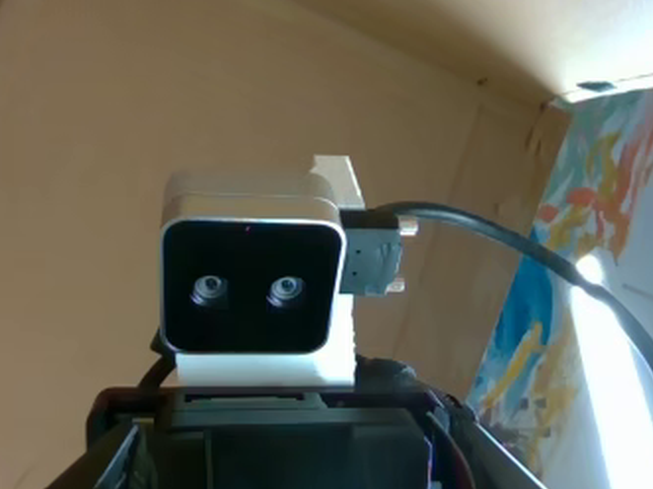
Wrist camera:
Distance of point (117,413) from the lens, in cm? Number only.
17.2

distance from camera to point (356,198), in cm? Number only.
16.1

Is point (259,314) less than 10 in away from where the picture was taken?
Yes

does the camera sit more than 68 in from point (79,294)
No

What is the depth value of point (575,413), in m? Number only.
2.834

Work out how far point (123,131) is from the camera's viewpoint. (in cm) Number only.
80.2

